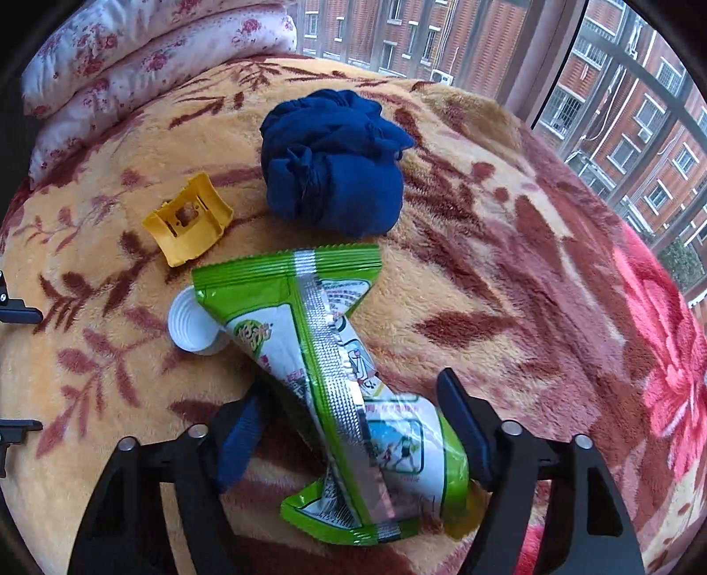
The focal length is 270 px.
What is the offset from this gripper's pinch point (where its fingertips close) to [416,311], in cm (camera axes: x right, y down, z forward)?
(3.0, -3.4, 0.8)

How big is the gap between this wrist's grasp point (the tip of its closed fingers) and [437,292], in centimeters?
6.4

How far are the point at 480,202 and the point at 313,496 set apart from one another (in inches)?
8.00

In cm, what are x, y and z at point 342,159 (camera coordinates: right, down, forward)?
(-0.6, -6.3, 10.4)

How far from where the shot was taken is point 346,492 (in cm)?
6.5

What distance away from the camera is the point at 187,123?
0.662ft

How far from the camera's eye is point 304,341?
0.250 feet

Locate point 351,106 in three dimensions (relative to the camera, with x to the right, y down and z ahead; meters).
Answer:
(-0.003, -0.117, 0.127)

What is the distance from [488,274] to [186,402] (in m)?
0.182

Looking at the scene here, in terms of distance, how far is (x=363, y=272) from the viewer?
0.338ft

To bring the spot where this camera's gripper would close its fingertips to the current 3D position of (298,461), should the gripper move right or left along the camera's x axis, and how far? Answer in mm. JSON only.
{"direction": "left", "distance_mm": 26}

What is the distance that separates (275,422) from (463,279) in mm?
125

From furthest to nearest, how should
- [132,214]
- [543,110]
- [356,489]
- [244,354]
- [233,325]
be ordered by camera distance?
1. [543,110]
2. [132,214]
3. [244,354]
4. [233,325]
5. [356,489]

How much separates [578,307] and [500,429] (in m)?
0.144

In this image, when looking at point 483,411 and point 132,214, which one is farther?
point 132,214

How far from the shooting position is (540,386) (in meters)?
0.124

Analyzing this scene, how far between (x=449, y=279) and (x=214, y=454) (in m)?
0.140

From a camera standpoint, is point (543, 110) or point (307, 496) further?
point (543, 110)

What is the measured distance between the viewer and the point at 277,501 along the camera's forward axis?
9.5 centimetres

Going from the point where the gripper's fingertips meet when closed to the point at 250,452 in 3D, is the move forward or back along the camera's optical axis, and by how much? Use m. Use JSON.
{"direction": "back", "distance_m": 0.045}

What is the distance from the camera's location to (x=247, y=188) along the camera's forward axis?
0.531ft

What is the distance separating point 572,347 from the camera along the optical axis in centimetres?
13.7

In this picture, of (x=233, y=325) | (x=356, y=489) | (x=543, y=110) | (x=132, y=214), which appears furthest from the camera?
(x=543, y=110)

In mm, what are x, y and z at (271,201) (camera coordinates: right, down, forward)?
(-39, -49, 115)

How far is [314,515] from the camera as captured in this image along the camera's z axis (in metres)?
0.066

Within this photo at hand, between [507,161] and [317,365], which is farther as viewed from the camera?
[507,161]

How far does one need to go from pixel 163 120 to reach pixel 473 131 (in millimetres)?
348
